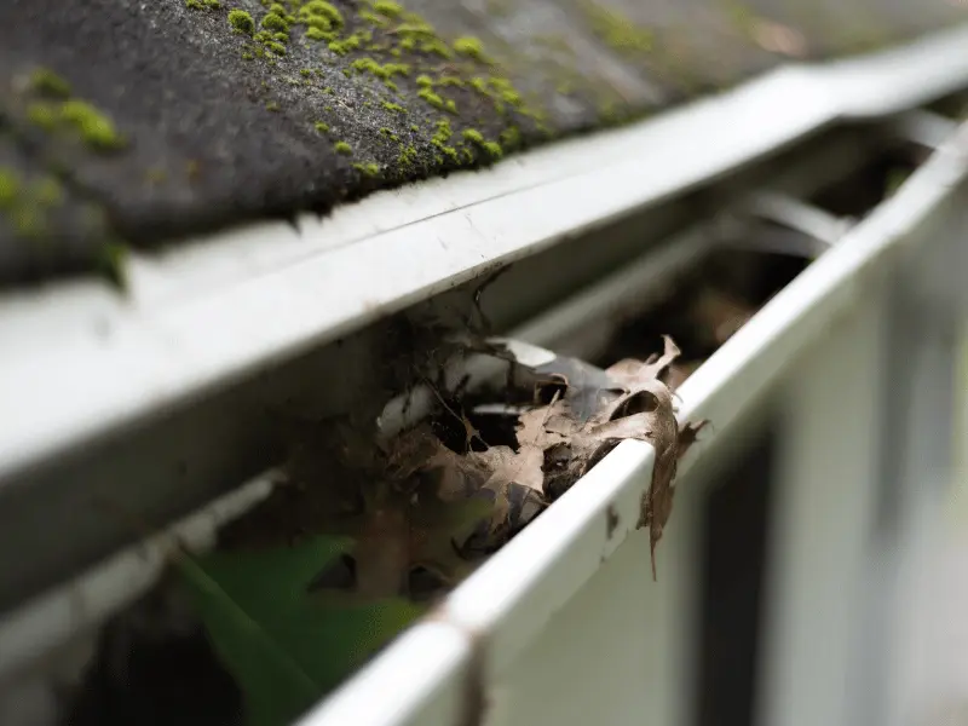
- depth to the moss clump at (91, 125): 12.6in
